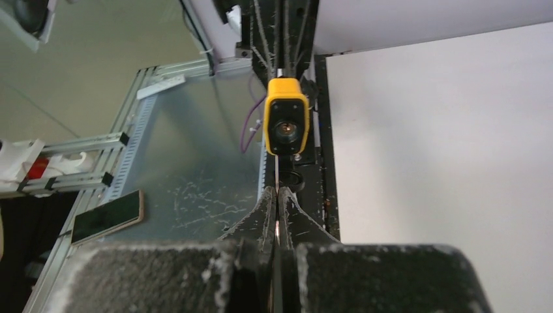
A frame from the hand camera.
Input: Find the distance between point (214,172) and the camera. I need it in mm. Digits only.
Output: 619
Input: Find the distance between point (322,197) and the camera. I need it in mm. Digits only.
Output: 530
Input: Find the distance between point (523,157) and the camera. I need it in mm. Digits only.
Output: 489
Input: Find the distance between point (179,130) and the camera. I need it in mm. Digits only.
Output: 720
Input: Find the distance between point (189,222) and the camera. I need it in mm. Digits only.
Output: 562
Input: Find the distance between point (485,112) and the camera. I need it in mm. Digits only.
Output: 555
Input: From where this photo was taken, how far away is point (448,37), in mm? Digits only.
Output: 761
